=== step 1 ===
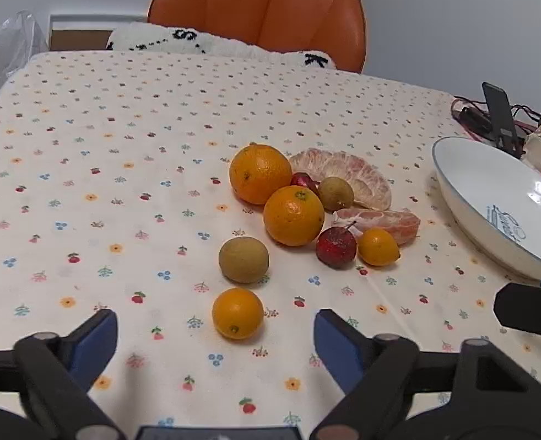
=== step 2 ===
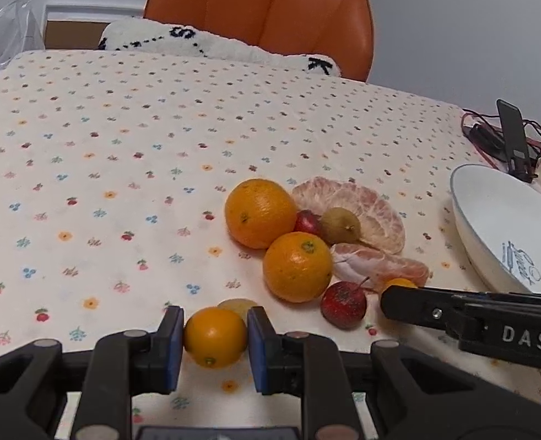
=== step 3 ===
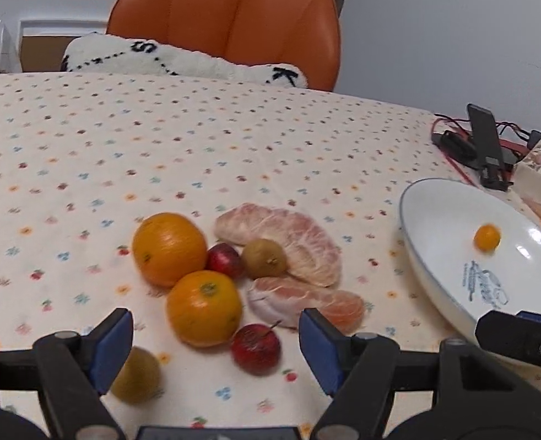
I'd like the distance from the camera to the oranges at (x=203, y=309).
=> It's roughly 189 millimetres from the lens.
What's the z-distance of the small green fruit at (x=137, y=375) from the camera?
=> Estimated at 165 millimetres.
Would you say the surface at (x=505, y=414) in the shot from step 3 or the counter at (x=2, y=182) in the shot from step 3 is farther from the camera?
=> The counter at (x=2, y=182) in the shot from step 3, by depth.
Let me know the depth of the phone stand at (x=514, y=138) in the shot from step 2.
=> 510 millimetres from the camera.
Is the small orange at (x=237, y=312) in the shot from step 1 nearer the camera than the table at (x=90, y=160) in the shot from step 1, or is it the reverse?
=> That's the small orange.
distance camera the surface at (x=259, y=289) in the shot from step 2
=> 229 millimetres or so.
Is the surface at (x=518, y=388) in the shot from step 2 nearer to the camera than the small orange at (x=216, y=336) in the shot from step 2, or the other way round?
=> The small orange at (x=216, y=336) in the shot from step 2 sits closer.
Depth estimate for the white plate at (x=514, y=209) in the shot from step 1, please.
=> Roughly 383 millimetres.
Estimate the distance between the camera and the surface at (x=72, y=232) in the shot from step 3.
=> Roughly 241 millimetres.
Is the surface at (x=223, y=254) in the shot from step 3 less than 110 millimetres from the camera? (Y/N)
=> N
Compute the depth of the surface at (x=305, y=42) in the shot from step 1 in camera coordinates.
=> Around 839 millimetres.
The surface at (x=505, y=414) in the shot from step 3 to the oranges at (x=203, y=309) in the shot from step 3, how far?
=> Looks like 149 millimetres.
